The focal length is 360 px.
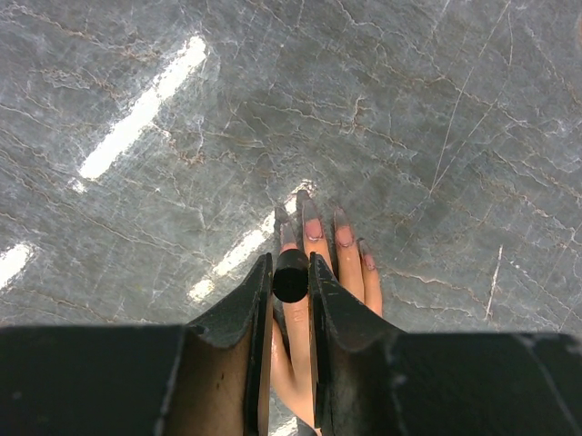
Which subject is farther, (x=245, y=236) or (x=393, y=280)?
(x=393, y=280)

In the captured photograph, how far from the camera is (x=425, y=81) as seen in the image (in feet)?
0.647

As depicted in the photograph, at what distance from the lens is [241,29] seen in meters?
0.174

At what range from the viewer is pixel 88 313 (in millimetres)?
226

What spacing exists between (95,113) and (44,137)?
0.030 m

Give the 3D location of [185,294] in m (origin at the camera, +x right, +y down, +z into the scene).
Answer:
(-0.072, 0.049, 0.230)

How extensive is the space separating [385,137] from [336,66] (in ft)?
0.161

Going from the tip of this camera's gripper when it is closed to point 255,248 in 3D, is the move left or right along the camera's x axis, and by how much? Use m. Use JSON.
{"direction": "left", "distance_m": 0.024}

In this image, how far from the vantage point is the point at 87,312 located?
0.739ft

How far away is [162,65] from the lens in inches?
6.88

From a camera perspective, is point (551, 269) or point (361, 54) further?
point (551, 269)

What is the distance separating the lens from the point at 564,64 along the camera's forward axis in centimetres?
20.5

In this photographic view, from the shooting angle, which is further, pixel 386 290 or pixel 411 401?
pixel 386 290

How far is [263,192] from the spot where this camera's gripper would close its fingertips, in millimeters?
72

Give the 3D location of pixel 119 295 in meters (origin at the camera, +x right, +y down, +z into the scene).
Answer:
(-0.111, 0.048, 0.223)

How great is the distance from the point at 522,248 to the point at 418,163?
0.369 ft

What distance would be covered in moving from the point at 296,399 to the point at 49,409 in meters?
0.244

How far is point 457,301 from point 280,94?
0.200 m

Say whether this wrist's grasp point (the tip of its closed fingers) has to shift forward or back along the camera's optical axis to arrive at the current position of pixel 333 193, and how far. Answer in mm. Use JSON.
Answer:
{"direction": "forward", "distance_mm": 67}

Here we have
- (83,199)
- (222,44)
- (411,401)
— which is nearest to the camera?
(411,401)

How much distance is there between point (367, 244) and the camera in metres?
0.235

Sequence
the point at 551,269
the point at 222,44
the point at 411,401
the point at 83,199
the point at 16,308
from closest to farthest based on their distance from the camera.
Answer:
the point at 411,401 → the point at 222,44 → the point at 83,199 → the point at 16,308 → the point at 551,269

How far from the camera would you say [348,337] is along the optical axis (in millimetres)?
71

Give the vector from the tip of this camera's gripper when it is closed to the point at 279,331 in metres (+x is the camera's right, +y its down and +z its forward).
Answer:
(-0.009, 0.055, 0.085)

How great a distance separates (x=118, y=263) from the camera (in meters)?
0.214

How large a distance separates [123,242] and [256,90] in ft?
0.387

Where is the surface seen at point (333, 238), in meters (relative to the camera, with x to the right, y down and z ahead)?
(0.024, 0.012, 0.228)
